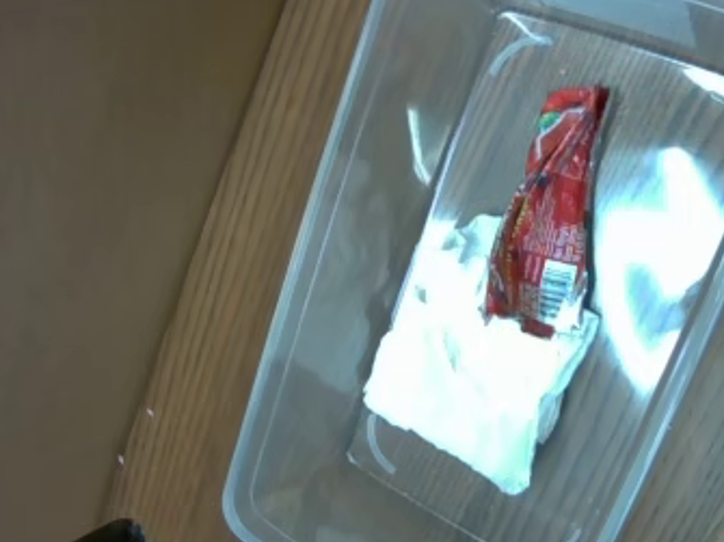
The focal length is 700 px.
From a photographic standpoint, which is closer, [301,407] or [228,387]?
[301,407]

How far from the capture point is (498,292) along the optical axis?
369mm

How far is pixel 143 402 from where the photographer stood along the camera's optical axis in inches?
21.64

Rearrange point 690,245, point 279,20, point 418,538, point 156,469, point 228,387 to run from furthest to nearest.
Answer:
point 156,469, point 228,387, point 279,20, point 418,538, point 690,245

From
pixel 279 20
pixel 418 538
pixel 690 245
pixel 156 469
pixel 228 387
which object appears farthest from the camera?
pixel 156 469

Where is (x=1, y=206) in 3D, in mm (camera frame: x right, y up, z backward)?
(-179, 32, -391)

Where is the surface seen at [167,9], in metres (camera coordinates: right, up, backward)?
(-0.102, 0.140, -0.406)

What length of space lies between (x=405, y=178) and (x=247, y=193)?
13.6 cm

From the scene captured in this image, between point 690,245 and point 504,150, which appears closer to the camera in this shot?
point 690,245

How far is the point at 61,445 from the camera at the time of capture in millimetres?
513

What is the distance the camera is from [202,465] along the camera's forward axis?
0.522 meters

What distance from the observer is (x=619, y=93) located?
0.353 m

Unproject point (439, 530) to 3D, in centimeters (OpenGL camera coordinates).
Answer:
(4.8, -15.9, -42.1)

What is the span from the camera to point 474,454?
40.0 centimetres

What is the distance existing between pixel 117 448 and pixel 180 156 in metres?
0.236

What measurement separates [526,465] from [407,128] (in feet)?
0.646

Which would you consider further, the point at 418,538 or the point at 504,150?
the point at 418,538

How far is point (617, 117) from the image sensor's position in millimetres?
354

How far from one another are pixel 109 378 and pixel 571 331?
12.81 inches

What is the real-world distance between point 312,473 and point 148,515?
18.7 cm

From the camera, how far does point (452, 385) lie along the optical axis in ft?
1.324

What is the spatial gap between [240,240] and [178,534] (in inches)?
8.92

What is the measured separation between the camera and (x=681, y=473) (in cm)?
34.3
